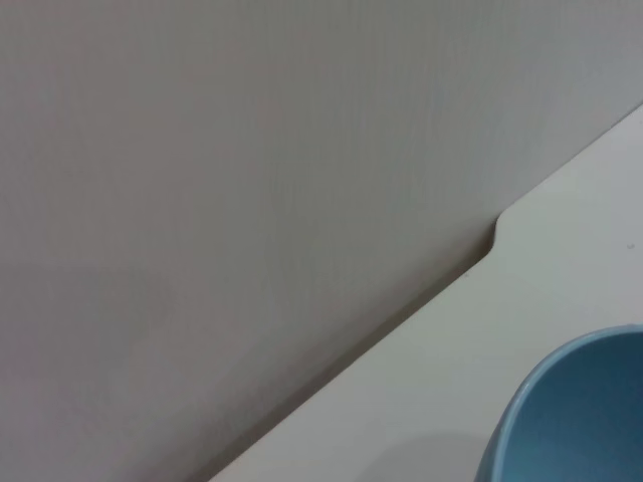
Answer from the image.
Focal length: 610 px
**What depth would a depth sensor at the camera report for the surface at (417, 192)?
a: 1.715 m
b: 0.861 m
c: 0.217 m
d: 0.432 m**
d

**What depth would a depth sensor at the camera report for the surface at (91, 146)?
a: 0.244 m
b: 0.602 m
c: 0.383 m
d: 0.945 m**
a

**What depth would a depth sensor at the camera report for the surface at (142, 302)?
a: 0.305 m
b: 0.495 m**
a

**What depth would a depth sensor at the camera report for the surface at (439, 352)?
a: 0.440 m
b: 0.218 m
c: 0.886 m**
a

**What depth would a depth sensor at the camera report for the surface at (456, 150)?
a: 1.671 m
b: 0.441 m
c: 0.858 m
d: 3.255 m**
b

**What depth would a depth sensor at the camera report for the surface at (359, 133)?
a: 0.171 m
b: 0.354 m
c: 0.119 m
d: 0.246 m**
b

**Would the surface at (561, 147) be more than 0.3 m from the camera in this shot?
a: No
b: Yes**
b

